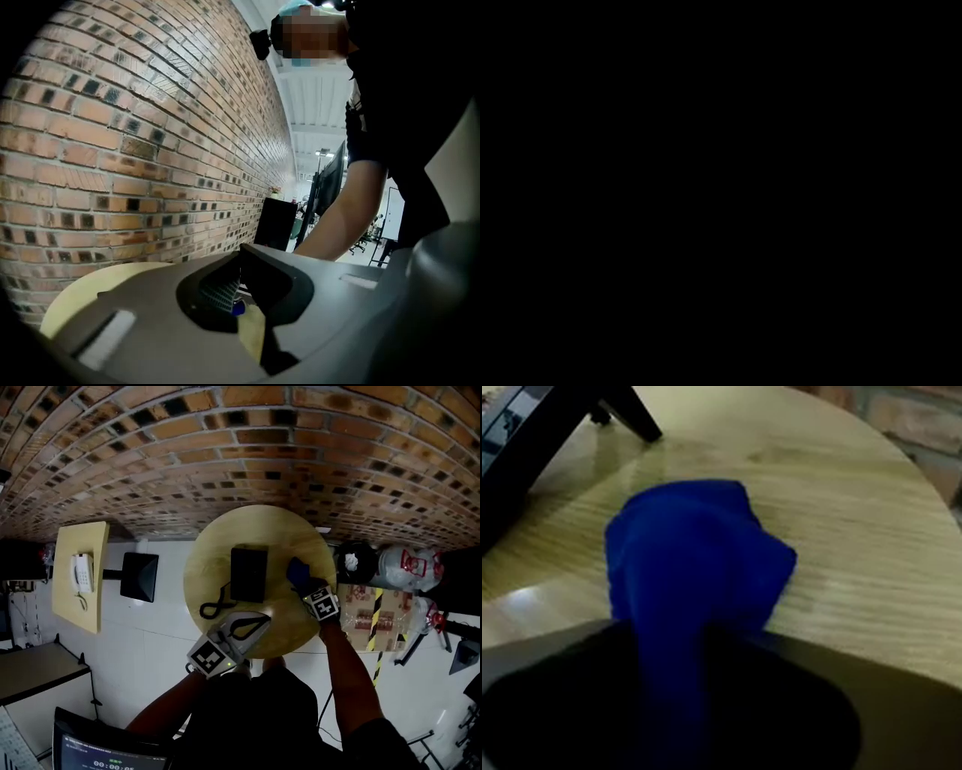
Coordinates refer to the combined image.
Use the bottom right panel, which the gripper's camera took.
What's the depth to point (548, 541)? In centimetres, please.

about 16.3 centimetres

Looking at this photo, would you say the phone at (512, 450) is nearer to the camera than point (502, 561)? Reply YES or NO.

YES

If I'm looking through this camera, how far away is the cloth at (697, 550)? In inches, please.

about 4.3 inches

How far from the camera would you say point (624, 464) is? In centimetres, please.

about 20.4 centimetres

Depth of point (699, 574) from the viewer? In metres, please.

about 0.108 metres

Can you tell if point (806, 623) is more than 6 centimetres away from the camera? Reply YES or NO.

YES

